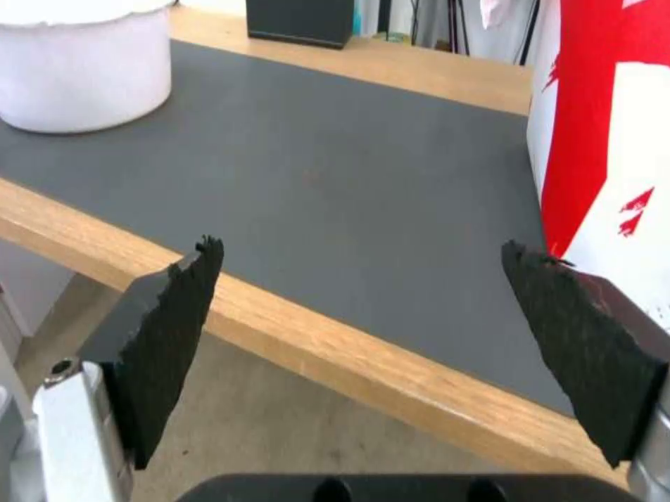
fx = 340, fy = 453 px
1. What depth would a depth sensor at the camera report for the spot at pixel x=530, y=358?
8.8 in
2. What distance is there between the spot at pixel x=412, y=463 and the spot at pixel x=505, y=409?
32.5 in
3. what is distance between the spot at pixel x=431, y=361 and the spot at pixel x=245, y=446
34.3 in
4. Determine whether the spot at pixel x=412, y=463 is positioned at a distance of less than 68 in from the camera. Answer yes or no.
yes
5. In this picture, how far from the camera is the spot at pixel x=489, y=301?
10.1 in
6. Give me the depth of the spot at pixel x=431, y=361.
8.7 in
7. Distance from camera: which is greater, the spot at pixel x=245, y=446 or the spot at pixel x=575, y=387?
the spot at pixel x=245, y=446
